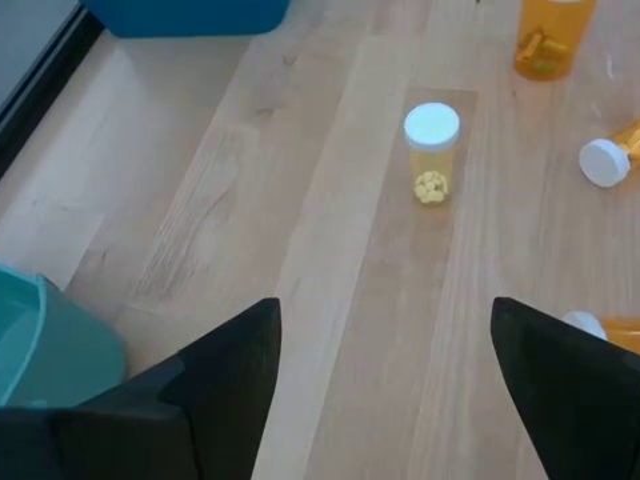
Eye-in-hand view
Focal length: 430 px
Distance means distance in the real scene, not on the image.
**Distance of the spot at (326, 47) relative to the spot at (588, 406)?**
324 millimetres.

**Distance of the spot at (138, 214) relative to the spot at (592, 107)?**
305 millimetres.

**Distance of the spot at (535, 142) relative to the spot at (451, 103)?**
61 millimetres.

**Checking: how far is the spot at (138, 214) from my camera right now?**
304 millimetres.

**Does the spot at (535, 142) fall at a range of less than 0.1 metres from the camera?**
No.

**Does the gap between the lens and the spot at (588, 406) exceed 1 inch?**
Yes.

